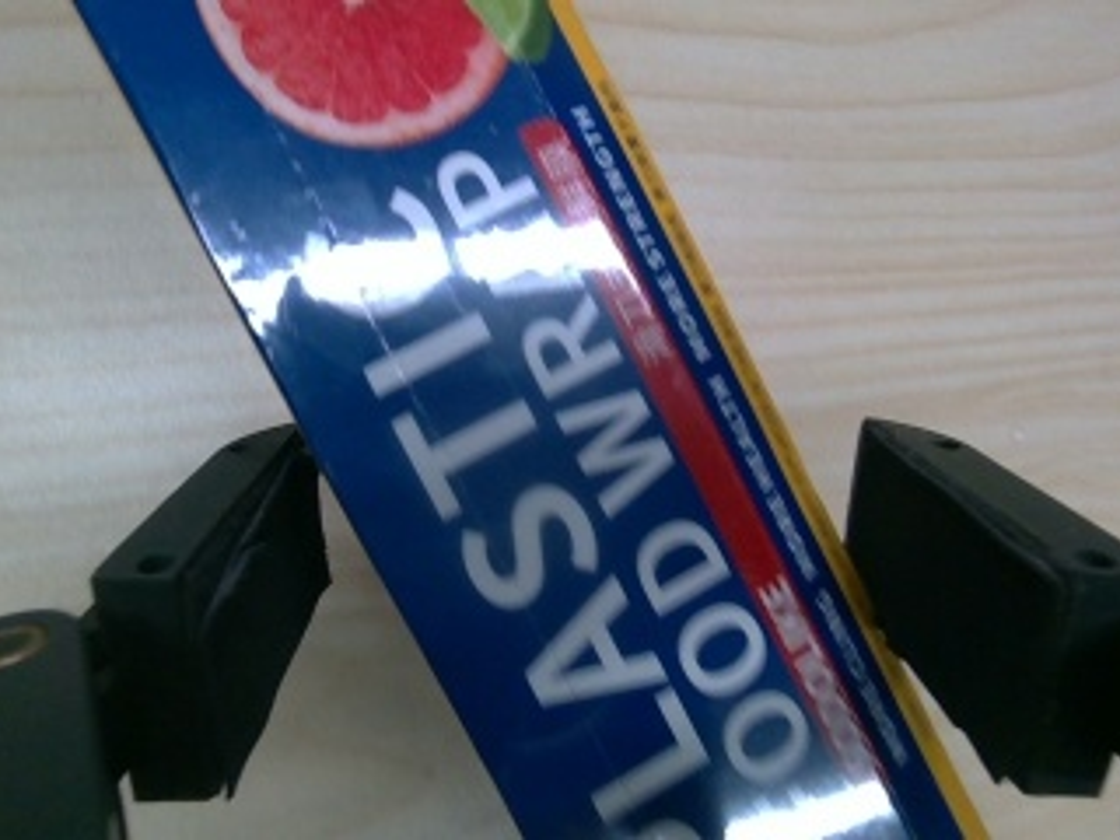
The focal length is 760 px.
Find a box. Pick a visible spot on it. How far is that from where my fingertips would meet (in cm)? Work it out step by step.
Where the fingertips would meet: at (576, 470), depth ≈ 11.4 cm
Box: at (404, 155), depth ≈ 7.0 cm
Forward = object depth - fingertip depth = 7.0 - 11.4 = -4.4 cm
Right of the fingertips ≈ -1.9 cm
Down from the fingertips ≈ -3.2 cm
Straight-line distance = sqrt(forward^2 + right^2 + down^2) = sqrt((-4.4)^2 + (-1.9)^2 + (-3.2)^2) = 5.8 cm
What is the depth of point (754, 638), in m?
0.076
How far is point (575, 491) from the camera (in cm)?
7.3
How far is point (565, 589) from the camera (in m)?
0.073
